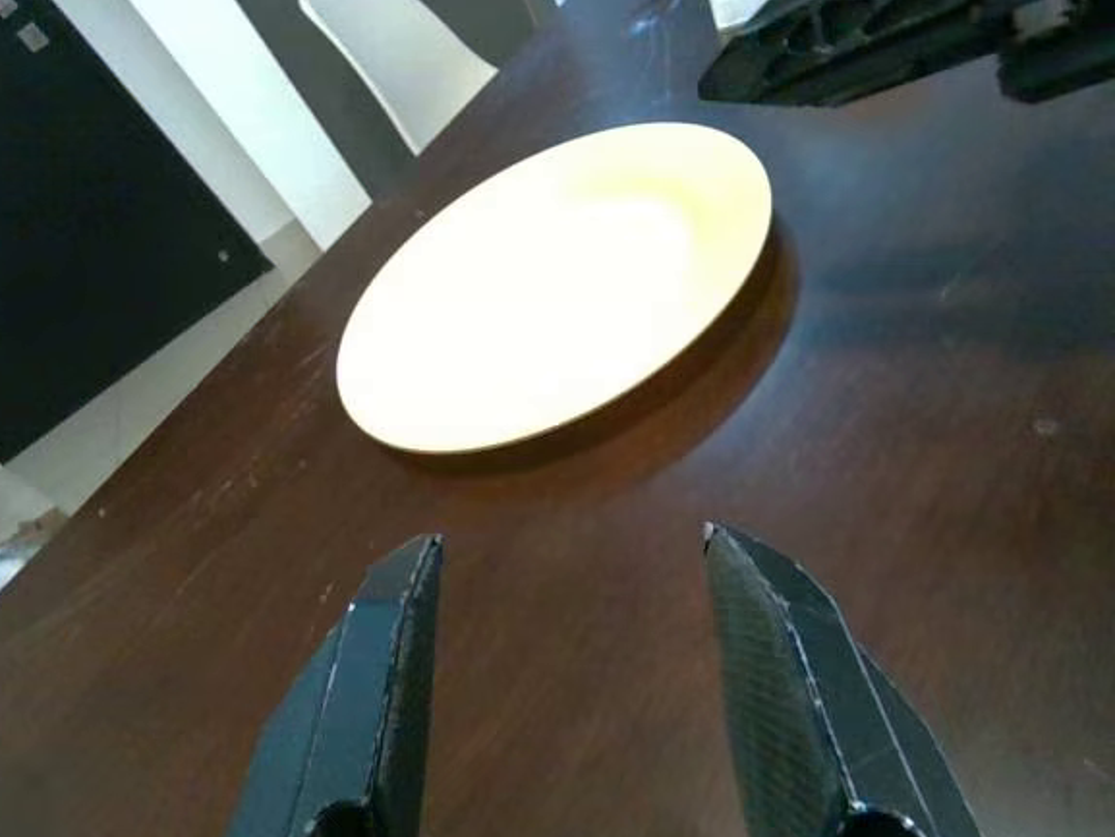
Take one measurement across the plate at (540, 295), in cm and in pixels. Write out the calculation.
Real size ≈ 20.8 cm
Endpoints: (350, 417), (756, 159)
Size in the image = √((756 - 350)² + (417 - 159)²) = 481 px
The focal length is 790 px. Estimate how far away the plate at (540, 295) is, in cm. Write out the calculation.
Depth = focal length × real size / size in the image = 790 × 20.8 / 481 = 34.2 cm
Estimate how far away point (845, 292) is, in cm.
27.6
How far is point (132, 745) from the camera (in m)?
0.309
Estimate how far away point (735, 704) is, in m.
0.095
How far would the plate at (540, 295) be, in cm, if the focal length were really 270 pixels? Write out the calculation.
Depth = focal length × real size / size in the image = 270 × 20.8 / 481 = 11.7 cm
